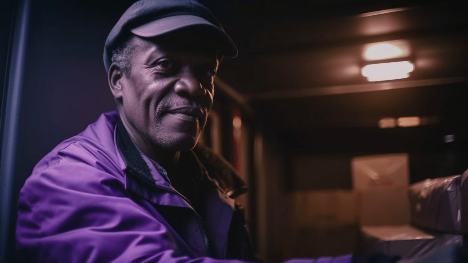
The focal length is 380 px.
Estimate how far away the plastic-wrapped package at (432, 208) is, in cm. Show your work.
Edge pixels: (441, 177), (441, 232)
Physical size ≈ 19.9 cm
Size in the image = 232 - 177 = 55 px
Depth = focal length × physical size / size in the image = 380 × 19.9 / 55 = 137.5 cm
